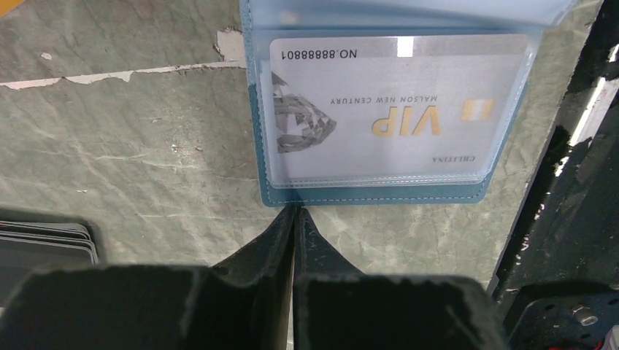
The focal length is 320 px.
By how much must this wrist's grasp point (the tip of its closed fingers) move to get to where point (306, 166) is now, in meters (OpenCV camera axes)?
(0.005, -0.022, -0.017)

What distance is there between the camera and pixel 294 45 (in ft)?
0.336

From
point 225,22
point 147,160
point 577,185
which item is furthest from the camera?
point 577,185

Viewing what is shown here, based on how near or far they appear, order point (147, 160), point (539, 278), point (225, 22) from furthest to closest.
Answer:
point (539, 278), point (147, 160), point (225, 22)

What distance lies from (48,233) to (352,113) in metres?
0.148

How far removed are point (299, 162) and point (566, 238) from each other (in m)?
0.160

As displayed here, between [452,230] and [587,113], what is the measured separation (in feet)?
0.256

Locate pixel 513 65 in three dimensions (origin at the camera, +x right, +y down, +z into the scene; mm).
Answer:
(71, -39, 108)

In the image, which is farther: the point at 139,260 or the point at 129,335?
the point at 139,260

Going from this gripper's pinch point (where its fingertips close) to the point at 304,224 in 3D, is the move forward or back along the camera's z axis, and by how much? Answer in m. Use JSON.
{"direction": "back", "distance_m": 0.033}

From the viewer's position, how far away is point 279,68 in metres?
0.106

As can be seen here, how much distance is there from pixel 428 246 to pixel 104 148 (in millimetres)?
165

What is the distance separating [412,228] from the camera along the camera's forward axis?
16.5cm

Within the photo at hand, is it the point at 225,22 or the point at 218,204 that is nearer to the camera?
the point at 225,22

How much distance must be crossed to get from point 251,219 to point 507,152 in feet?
0.404

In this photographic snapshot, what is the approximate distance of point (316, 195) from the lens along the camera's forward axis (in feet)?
0.468

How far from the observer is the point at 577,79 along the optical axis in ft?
0.406

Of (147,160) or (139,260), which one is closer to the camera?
(147,160)

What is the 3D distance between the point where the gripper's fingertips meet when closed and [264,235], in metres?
0.045

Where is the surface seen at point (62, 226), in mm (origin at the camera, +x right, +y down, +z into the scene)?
(-117, 24, 148)

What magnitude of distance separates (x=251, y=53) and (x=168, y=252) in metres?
0.113

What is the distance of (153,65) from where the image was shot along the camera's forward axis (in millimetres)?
112

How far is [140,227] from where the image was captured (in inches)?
6.09

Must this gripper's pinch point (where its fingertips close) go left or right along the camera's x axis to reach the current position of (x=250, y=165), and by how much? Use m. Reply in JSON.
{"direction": "left", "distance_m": 0.019}

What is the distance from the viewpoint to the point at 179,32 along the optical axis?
0.106 m

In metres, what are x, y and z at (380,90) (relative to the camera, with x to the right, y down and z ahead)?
(0.025, -0.031, 0.111)

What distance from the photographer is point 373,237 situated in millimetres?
167
